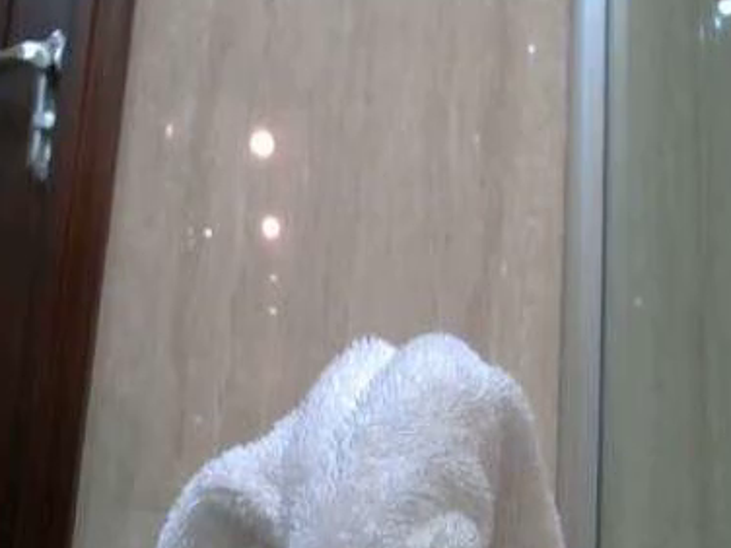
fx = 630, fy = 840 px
Operator: I'd like the distance from the camera to the spot at column 665, row 232. Roughly is fine.
Robot: 0.79 meters
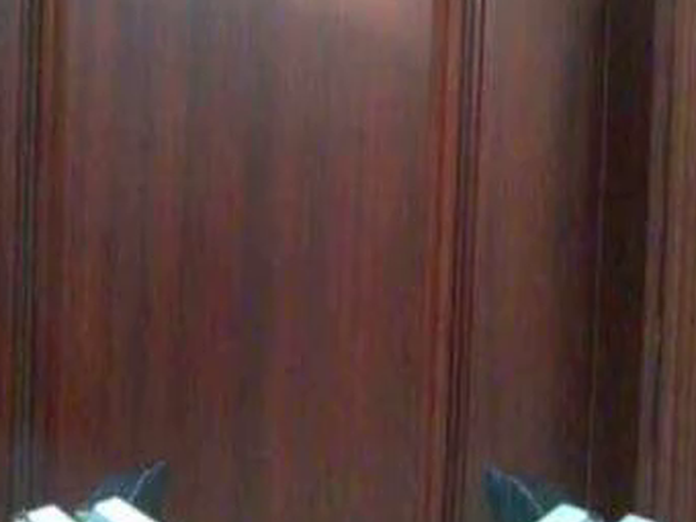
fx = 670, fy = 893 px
Operator: I'd like the distance from the camera to the door panel at column 244, row 193. Roughly is fine.
Robot: 0.64 meters
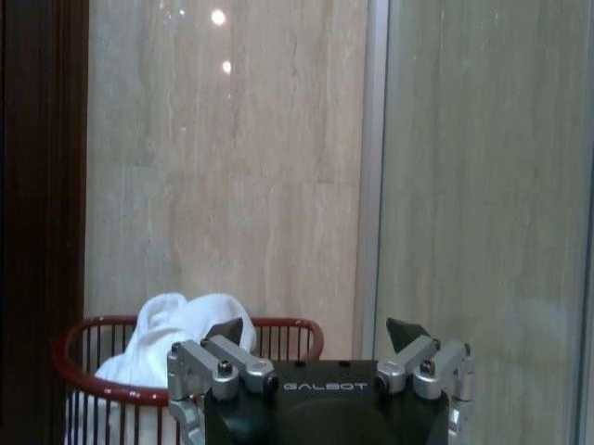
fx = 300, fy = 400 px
Operator: I'd like the distance from the camera to the spot at column 326, row 369. Roughly is fine.
Robot: 0.14 meters
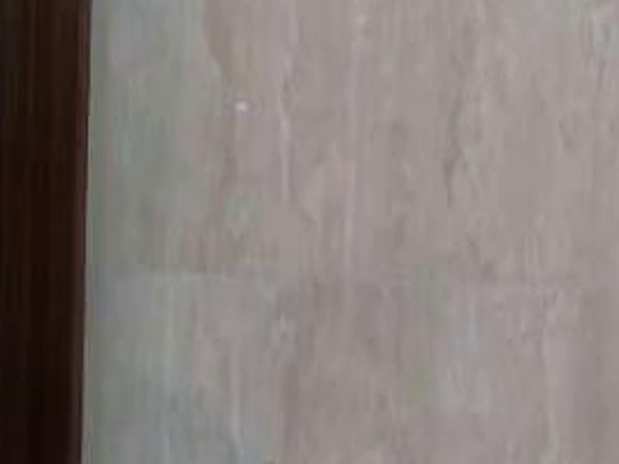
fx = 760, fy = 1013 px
Operator: I'd like the distance from the camera to the wall at column 460, row 135. Roughly is fine.
Robot: 0.53 meters
